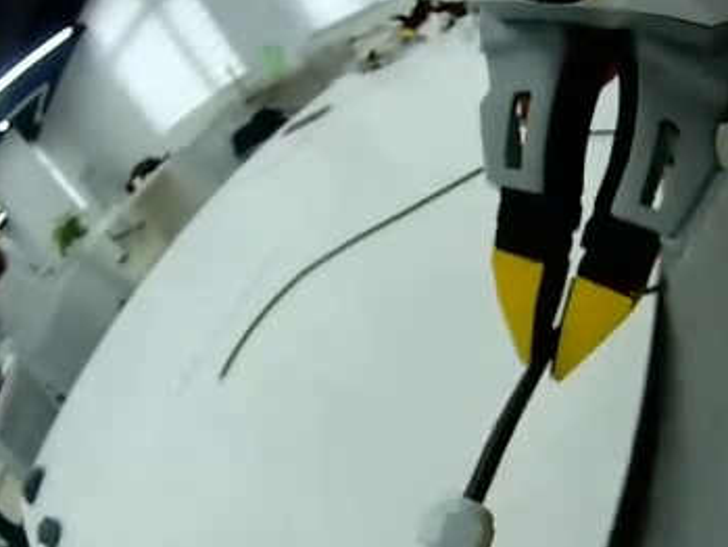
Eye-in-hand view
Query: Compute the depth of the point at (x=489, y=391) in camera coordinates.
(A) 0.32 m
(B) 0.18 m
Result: (A) 0.32 m
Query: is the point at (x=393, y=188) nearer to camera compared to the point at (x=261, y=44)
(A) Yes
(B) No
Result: (A) Yes
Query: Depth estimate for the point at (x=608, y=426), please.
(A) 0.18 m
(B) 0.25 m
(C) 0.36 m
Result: (B) 0.25 m
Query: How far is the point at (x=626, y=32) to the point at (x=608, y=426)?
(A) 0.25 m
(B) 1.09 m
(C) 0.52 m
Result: (A) 0.25 m
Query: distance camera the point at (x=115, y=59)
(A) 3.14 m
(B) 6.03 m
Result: (A) 3.14 m
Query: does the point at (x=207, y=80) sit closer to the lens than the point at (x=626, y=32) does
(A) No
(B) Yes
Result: (A) No
